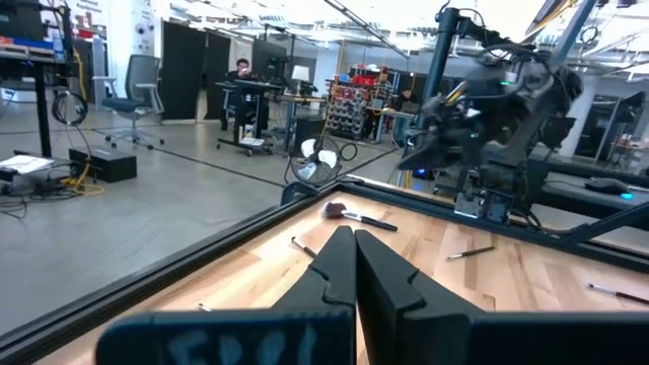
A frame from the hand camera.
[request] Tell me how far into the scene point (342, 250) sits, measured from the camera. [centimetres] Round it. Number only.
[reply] 9
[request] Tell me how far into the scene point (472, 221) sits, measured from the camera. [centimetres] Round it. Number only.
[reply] 54
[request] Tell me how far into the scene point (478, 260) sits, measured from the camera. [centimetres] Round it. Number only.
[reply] 44
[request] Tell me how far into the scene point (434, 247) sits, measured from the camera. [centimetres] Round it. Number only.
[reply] 45
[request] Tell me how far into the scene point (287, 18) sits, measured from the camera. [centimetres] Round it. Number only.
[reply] 401
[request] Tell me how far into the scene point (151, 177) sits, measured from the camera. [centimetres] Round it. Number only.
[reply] 233
